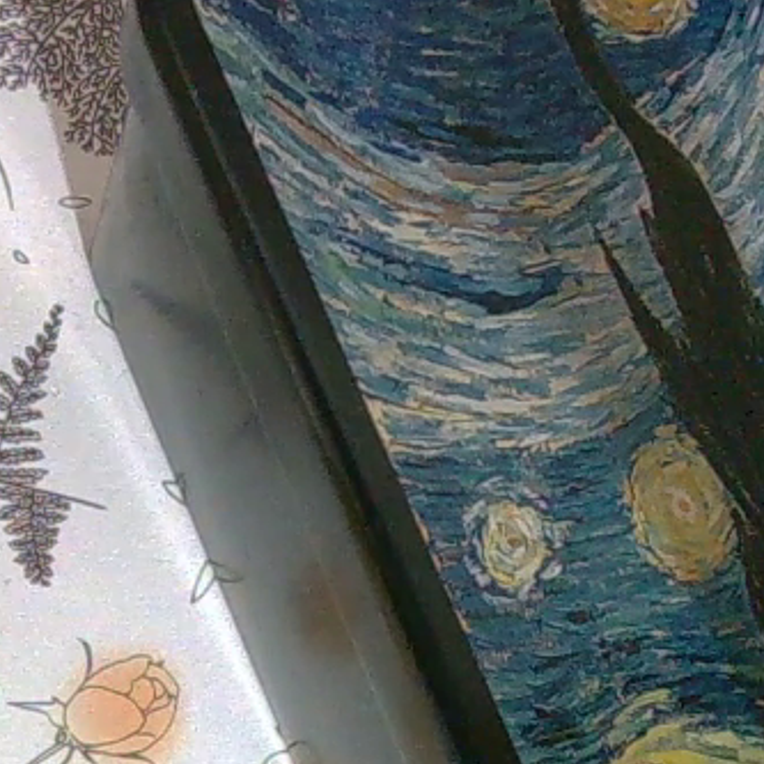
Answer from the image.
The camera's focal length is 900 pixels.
lateral offset of the starry night lid from the gripper fingers in centimetres? Digits only. Positive means right.
+3.6

Wrist camera view: which way, up or down, to aim the gripper at the starry night lid?
up

